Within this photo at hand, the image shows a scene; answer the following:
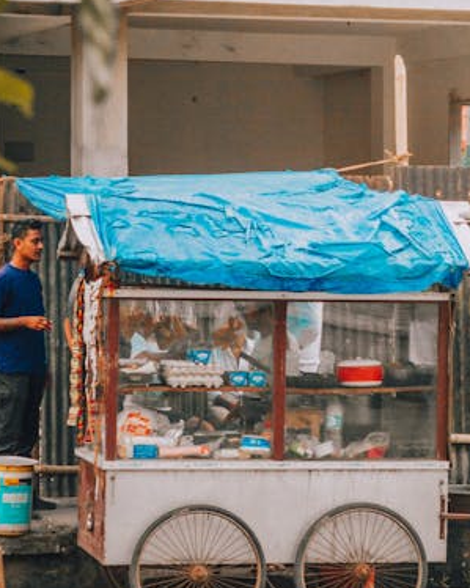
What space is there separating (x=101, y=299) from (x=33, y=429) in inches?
73.0

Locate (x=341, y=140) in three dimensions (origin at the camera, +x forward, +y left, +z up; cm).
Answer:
(2479, -145, 208)

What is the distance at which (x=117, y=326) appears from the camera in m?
11.0

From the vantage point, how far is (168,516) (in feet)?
35.6

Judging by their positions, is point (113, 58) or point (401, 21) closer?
point (113, 58)

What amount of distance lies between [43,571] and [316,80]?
47.1 feet

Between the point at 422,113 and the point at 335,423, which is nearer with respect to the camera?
the point at 335,423

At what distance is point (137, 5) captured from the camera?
16503 millimetres

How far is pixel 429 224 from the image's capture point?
11.3 m

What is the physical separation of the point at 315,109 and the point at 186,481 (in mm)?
14794

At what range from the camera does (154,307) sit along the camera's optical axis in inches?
435

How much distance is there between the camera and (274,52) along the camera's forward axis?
21455 millimetres

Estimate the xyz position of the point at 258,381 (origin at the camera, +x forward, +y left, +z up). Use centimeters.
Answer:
(1112, -14, -53)

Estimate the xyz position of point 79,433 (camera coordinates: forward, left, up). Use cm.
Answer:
(1188, 101, -90)

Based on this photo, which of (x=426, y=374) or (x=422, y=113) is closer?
(x=426, y=374)

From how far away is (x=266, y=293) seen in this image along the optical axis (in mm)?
11007

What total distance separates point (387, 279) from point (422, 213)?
0.62 metres

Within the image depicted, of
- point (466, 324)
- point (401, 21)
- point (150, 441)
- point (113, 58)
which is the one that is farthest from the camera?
point (401, 21)

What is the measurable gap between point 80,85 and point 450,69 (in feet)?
22.1

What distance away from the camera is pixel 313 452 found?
36.8 ft

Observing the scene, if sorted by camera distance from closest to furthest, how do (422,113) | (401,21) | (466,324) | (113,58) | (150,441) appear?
(113,58), (150,441), (466,324), (401,21), (422,113)

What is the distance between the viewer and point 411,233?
11.1 meters

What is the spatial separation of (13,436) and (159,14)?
227 inches
